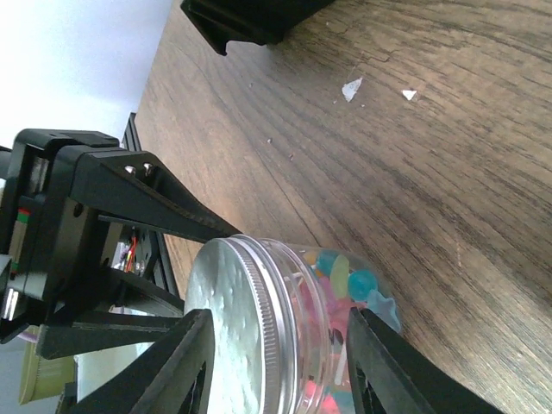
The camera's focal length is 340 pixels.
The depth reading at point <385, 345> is 0.072 metres.
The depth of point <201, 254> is 0.149 metres.
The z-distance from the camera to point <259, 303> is 0.110 metres.
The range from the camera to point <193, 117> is 0.394 metres.
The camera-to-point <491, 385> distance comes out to 0.118 metres.
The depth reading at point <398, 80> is 0.169 metres.
